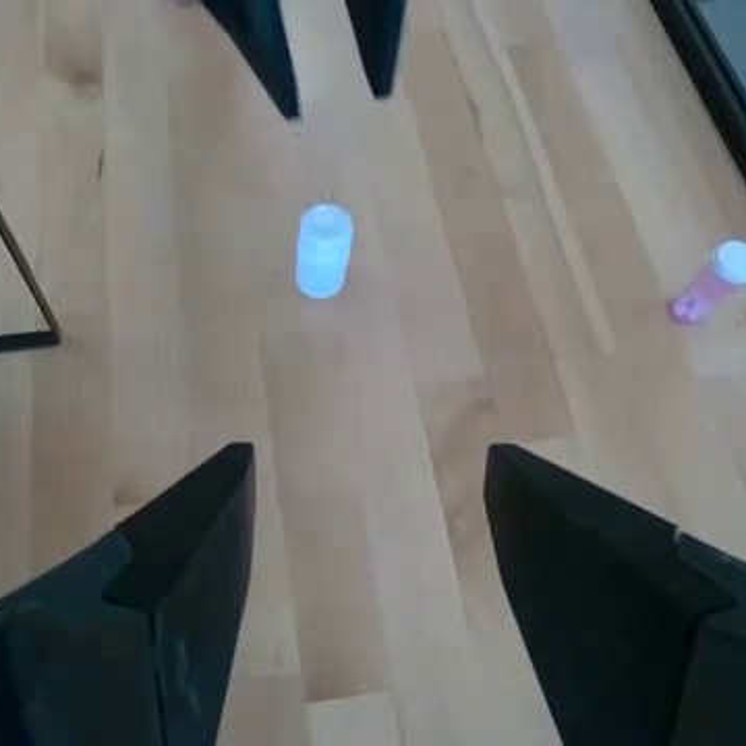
Operator: From the gripper, is the pink bottle @ [736, 268] toward the right or left edge of the image?
Robot: Right
Operator: Taking the small white bottle @ [326, 237] as the fixed target, in which direction, right or left, must the pink bottle @ [736, 268] travel within the frame?
Robot: Left
Operator: Is a 0.1 m forward movement of the gripper going to overshoot the small white bottle @ [326, 237] with the fingertips? (Y/N)
Robot: N
